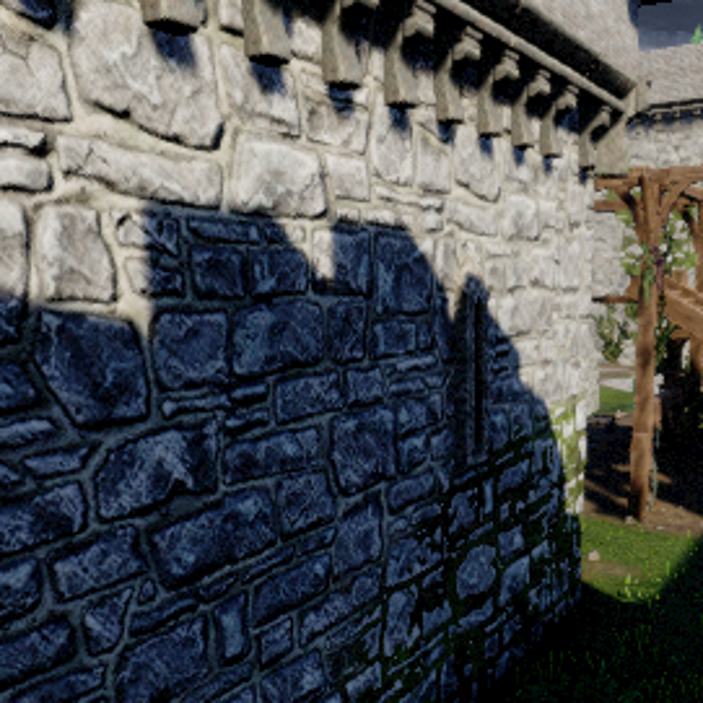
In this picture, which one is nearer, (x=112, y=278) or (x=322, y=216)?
(x=112, y=278)

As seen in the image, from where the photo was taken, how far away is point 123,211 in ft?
18.8

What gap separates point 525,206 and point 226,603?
7.03m

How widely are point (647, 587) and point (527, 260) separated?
706 centimetres

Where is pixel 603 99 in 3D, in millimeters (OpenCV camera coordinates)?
(3628, -3473, 12536)

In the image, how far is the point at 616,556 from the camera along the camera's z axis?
1647 centimetres

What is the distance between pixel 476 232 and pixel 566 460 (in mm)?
4817

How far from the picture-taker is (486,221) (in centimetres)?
1037

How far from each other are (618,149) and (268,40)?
8420mm

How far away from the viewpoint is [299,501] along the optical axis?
7.30 metres

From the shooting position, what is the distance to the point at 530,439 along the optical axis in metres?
11.8

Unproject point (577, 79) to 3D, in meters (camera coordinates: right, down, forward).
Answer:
(2.98, -3.44, 11.53)

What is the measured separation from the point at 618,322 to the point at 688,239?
5.52 m

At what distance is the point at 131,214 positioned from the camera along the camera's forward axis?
19.0ft

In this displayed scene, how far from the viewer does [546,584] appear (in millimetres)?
12645

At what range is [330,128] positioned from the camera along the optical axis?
25.2ft

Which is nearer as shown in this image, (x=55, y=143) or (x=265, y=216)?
(x=55, y=143)

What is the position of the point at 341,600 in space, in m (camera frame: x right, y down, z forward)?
(-0.10, 2.46, 7.85)

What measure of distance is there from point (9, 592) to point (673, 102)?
4589 cm

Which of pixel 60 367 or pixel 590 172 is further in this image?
pixel 590 172

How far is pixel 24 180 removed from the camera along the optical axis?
16.9ft

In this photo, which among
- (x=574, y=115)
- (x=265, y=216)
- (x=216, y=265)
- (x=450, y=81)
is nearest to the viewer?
(x=216, y=265)

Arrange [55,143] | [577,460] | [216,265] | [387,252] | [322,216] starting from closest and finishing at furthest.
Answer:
[55,143] < [216,265] < [322,216] < [387,252] < [577,460]
